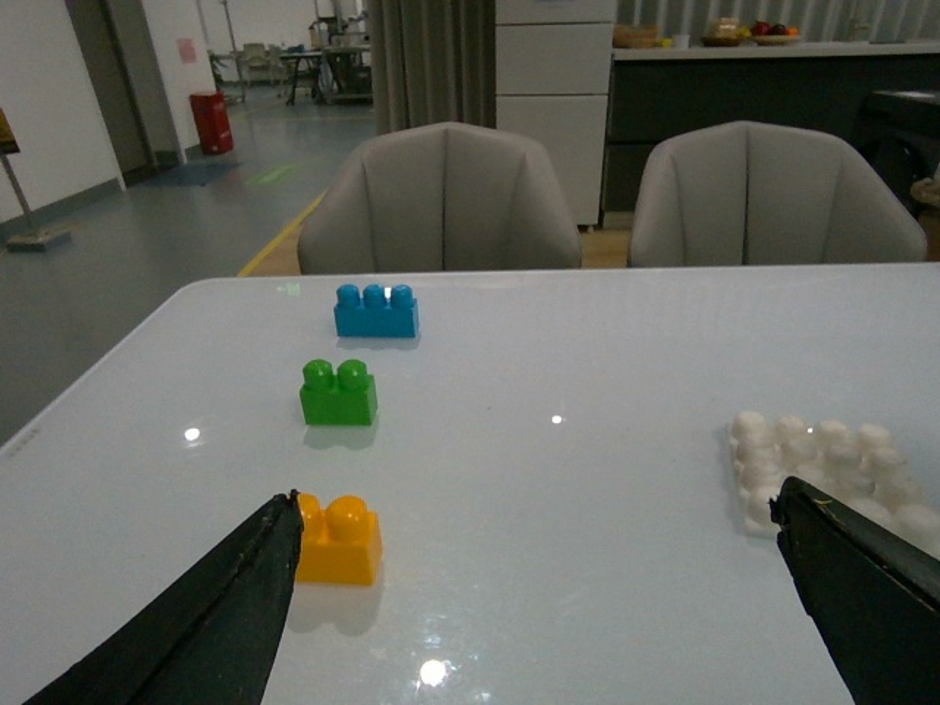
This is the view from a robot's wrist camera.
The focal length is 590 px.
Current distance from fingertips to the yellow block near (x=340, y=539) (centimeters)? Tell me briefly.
From the fingertips, the distance to the yellow block near (x=340, y=539) comes to 30.3 centimeters.
